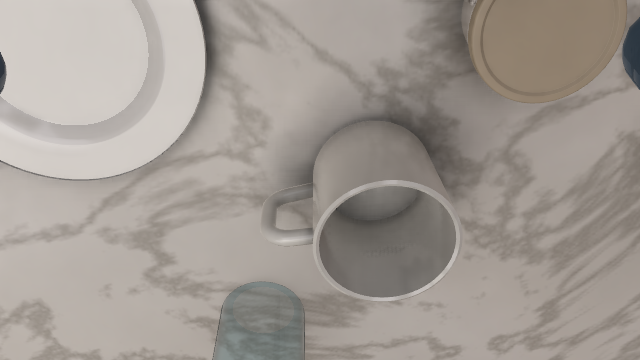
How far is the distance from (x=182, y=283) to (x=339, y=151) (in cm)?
19.8

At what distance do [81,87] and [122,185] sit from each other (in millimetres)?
83

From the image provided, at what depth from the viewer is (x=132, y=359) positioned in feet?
1.721

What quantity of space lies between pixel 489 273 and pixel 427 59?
205mm

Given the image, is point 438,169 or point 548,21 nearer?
point 548,21

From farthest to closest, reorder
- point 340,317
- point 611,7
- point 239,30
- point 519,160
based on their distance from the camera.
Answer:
point 340,317, point 519,160, point 239,30, point 611,7

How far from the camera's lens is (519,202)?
450mm

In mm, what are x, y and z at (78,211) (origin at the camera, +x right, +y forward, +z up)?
(-191, 442, -25)

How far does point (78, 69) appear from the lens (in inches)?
14.96

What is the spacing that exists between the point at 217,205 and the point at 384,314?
18.4cm

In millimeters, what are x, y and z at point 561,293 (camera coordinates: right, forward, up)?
(216, 499, -102)

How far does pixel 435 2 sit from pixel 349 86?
0.080 meters

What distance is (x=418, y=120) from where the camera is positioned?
16.20 inches

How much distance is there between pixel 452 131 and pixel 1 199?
0.352 meters

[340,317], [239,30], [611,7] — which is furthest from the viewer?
[340,317]

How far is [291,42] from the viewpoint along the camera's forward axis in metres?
0.380

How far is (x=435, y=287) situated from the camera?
1.613 feet

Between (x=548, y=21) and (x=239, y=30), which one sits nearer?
(x=548, y=21)

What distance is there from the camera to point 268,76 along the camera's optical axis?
392 mm

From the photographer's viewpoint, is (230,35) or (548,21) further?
(230,35)

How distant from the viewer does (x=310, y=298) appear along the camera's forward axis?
0.494 metres

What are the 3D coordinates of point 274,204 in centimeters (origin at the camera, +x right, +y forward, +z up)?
(-3.2, 39.5, -1.7)

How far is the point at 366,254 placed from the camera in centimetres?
40.9
